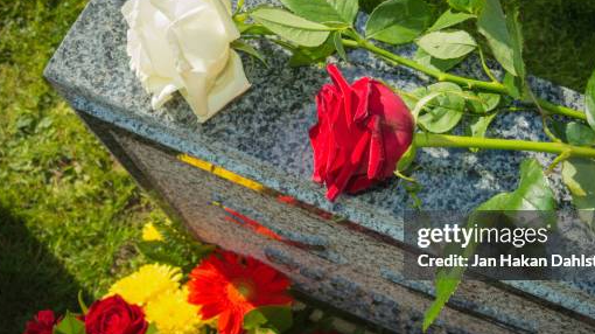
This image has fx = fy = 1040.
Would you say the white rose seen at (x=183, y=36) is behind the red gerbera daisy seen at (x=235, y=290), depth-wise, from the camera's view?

no

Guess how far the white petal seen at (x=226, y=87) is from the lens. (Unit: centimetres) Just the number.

60.3

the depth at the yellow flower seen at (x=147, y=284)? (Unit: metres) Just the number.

0.774

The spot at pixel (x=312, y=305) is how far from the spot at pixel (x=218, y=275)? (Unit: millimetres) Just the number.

163

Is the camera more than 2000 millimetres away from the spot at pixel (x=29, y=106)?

no

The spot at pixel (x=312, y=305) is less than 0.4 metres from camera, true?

no

